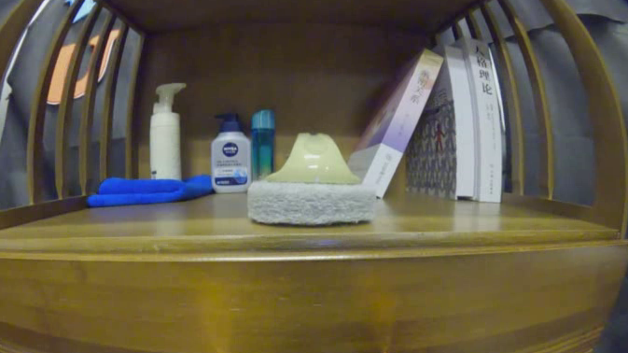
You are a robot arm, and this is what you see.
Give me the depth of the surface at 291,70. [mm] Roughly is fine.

483 millimetres.

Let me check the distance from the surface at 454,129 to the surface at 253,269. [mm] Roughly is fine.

320 millimetres.

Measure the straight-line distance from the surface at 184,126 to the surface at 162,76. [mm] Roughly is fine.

126 millimetres.

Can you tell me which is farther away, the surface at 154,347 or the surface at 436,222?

The surface at 436,222.

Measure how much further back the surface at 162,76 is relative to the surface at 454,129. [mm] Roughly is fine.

118 millimetres.

